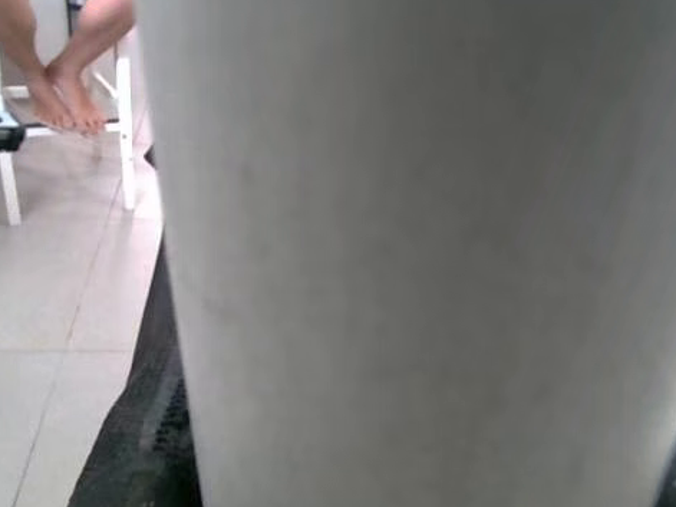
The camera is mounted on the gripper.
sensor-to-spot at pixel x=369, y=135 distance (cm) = 4.1
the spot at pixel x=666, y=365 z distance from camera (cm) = 5.5
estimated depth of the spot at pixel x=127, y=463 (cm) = 6.0
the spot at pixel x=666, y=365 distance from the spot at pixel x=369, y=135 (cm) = 3.6
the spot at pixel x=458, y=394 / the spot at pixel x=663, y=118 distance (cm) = 2.7
